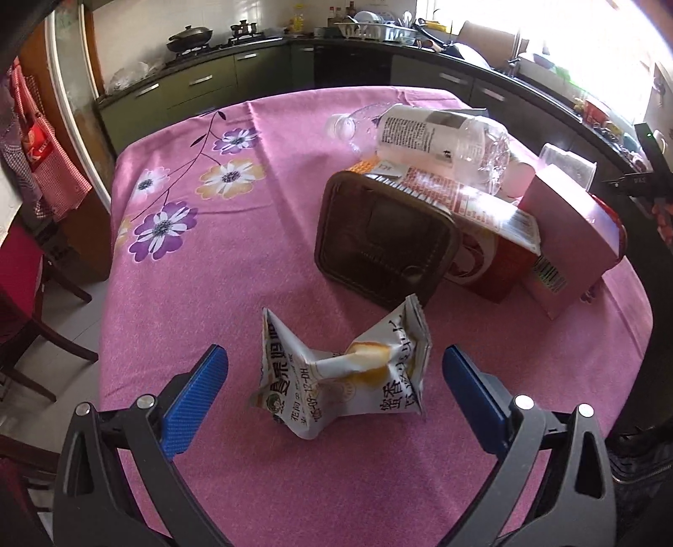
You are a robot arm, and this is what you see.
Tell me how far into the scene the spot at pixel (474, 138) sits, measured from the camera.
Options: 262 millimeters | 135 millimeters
135 millimeters
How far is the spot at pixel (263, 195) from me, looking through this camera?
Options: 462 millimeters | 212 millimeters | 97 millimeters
212 millimeters
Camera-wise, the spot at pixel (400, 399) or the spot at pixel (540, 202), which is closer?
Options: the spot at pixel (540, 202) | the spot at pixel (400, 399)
the spot at pixel (400, 399)
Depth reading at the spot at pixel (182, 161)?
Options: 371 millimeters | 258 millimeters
258 millimeters
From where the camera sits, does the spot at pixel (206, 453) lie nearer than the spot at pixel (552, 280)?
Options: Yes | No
Yes
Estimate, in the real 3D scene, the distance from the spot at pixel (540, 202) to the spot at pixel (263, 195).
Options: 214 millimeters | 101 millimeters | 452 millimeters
214 millimeters
